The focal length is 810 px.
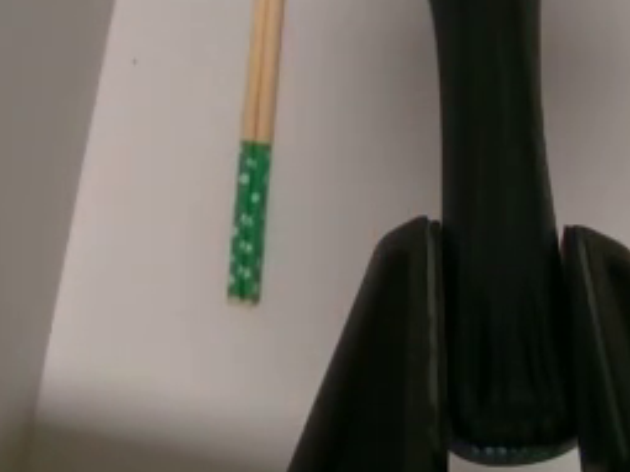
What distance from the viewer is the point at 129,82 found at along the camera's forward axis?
397 mm

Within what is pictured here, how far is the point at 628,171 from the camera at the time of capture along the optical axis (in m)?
0.345

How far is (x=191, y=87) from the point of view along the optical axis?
0.390m

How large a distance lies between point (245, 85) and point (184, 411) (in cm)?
15.1

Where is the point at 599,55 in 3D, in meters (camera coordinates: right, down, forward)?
(0.128, -0.082, 0.352)

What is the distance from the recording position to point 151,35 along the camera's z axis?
397mm

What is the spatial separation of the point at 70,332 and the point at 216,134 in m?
0.114

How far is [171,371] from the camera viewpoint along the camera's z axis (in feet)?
1.242

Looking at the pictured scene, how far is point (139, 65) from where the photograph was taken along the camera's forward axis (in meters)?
0.397

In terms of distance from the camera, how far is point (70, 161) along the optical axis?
389 millimetres

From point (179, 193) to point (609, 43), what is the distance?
20.8 cm

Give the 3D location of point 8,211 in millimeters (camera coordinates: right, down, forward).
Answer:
(-124, -10, 357)

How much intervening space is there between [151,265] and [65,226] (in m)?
0.044

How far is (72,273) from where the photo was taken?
39.4 centimetres
